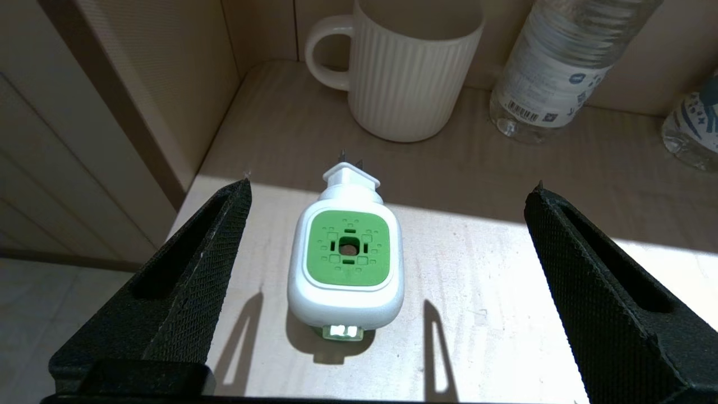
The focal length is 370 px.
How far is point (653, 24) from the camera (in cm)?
27.5
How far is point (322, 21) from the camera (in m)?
0.264
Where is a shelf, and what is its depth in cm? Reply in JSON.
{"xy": [476, 269], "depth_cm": 25.0}
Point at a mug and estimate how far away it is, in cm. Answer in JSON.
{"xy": [412, 72], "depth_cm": 24.4}
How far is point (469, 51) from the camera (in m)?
0.244
